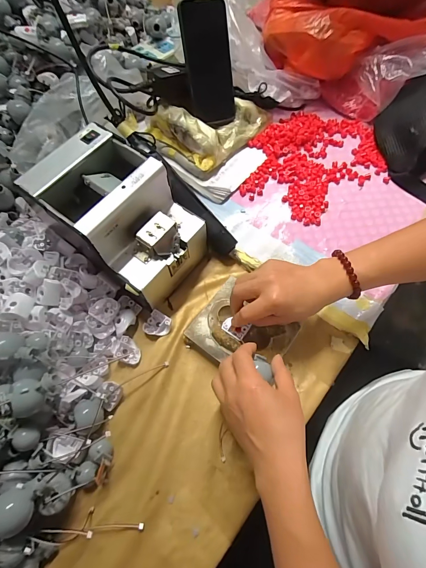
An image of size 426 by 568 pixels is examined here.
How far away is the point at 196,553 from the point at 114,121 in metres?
0.548

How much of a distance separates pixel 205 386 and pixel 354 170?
431 millimetres

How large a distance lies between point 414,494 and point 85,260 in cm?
40.7

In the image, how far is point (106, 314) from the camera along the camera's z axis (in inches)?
16.13

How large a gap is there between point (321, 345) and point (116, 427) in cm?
27.6

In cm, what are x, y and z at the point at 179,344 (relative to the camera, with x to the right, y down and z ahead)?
(-4.4, 8.0, 41.0)

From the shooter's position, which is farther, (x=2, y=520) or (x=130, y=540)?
(x=130, y=540)

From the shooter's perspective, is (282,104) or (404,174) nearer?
(404,174)

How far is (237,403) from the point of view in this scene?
0.292m

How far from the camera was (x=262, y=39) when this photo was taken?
1.846ft

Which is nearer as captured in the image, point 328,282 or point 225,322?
point 328,282

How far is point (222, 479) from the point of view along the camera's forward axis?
347 mm

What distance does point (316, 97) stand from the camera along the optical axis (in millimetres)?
612

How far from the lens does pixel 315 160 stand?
0.542 meters

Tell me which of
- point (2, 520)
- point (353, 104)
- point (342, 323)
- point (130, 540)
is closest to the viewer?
point (2, 520)

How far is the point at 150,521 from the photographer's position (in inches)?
13.09

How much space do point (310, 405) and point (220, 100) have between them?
0.522 meters

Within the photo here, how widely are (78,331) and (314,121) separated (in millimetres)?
548

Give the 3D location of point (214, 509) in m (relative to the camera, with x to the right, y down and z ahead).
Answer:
(0.001, 0.243, 0.335)

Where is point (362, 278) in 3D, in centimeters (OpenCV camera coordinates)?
(16.0, -0.6, 33.2)

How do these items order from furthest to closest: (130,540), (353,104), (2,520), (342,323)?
1. (353,104)
2. (342,323)
3. (130,540)
4. (2,520)

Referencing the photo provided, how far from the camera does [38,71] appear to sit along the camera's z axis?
0.568m

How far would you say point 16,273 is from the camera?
1.324 feet
